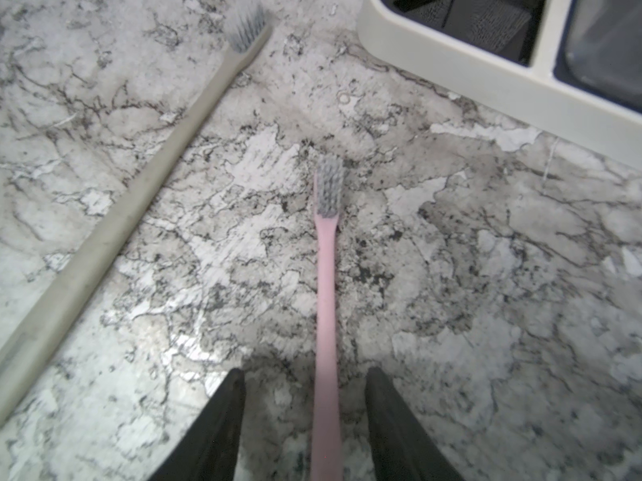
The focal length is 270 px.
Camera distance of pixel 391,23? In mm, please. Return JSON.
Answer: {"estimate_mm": 99}
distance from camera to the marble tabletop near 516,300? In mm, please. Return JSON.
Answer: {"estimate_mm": 102}
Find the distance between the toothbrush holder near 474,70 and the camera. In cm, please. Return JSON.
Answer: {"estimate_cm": 10.3}
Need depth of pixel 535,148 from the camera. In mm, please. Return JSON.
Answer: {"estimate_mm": 110}
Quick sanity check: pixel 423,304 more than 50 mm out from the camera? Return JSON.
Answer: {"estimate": true}
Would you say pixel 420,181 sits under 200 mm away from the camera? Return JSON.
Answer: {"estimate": true}
